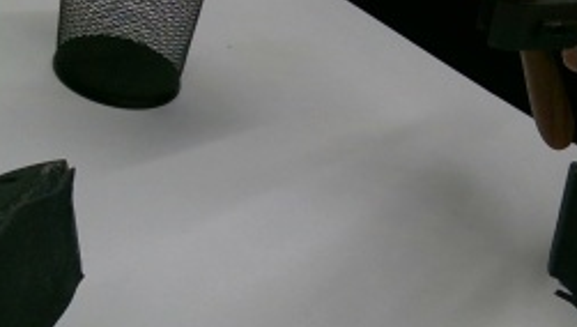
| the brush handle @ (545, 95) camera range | 10.5 in |
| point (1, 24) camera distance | 13.3 in |
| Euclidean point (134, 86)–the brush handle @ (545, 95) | 9.3 in |
